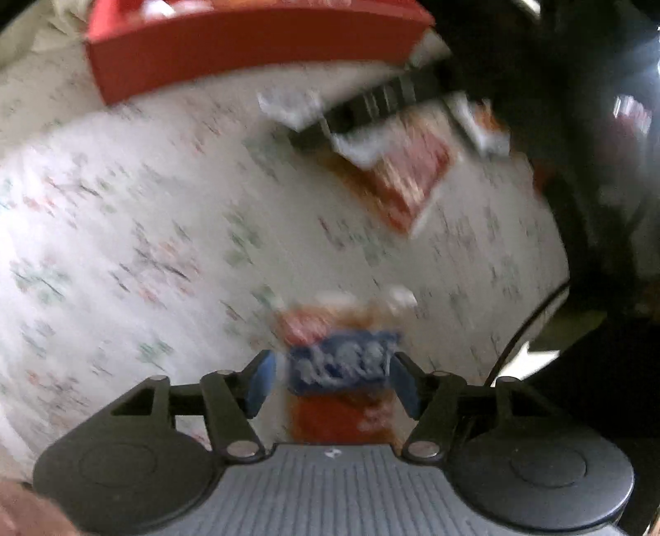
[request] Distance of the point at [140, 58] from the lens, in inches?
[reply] About 5.1 inches.
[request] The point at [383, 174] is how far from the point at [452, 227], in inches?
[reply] Roughly 3.0 inches.
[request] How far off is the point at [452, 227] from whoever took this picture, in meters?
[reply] 0.234 meters, roughly.
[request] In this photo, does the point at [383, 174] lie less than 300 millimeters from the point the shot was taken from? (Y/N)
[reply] Y
